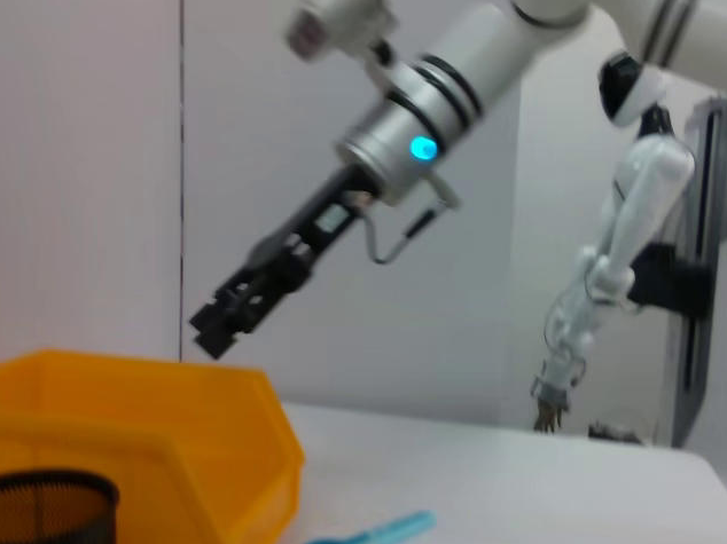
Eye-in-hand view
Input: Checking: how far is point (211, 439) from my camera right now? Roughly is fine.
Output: ~500 millimeters.
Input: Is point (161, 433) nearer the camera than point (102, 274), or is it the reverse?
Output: Point (161, 433).
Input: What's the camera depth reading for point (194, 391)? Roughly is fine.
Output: ~500 millimeters.
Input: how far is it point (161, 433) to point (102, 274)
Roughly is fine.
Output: ~373 millimeters.
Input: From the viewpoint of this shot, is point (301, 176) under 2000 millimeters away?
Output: Yep.
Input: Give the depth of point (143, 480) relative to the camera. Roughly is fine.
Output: ~379 millimeters.
